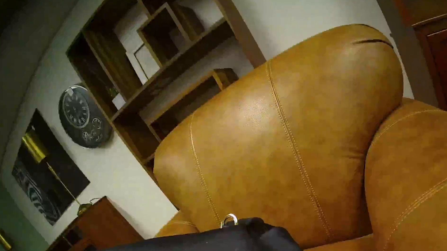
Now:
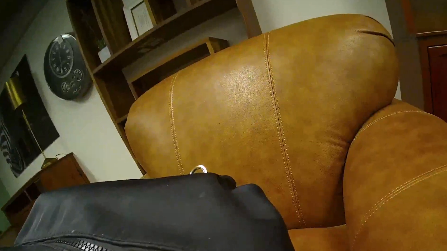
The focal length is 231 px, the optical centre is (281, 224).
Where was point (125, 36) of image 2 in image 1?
[134, 81]
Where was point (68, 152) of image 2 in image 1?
[101, 196]
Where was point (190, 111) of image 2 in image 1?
[211, 150]
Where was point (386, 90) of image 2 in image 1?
[392, 95]
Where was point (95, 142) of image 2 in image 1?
[126, 183]
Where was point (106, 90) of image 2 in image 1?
[127, 134]
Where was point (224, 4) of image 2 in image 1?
[221, 34]
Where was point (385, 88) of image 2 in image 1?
[390, 94]
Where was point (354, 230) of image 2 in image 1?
[381, 244]
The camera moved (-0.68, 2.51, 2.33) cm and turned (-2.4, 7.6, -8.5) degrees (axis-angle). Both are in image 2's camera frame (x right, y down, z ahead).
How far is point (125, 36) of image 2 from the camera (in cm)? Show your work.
Same point in image 1: (134, 81)
Lens distortion: too large to triangulate
Estimated depth ≈ 123.8 cm
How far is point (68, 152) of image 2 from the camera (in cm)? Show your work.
Same point in image 1: (101, 196)
Lens distortion: too large to triangulate
Estimated depth ≈ 198.3 cm
